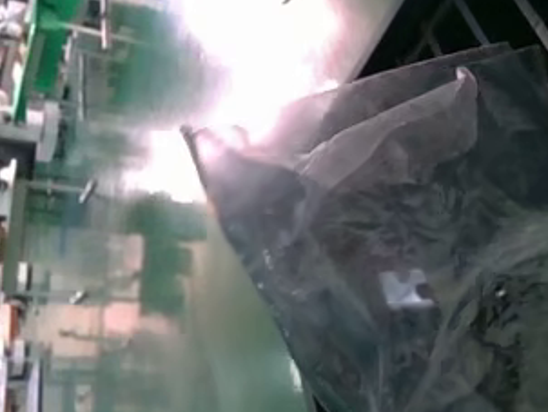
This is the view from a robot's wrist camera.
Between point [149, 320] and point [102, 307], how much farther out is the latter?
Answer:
1.06 m.
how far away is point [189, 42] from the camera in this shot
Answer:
4.09 m.
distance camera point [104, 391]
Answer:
4.99 m.
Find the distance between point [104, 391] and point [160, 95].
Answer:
2.06 m.
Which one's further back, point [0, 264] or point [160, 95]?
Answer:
Point [0, 264].
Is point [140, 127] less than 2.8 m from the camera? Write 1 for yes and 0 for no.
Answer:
0
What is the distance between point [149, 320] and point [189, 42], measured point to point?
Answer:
1.64 m.
